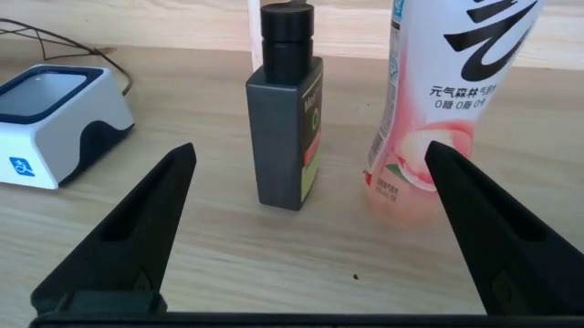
From where the picture was taken, the spot at pixel (125, 67) is about 492mm away.
From where the picture was taken, the spot at pixel (56, 120) is about 240mm away.
From where the picture was taken, the spot at pixel (229, 181) is about 262mm away.
From where the picture was taken, the spot at pixel (6, 203) is about 248mm away.
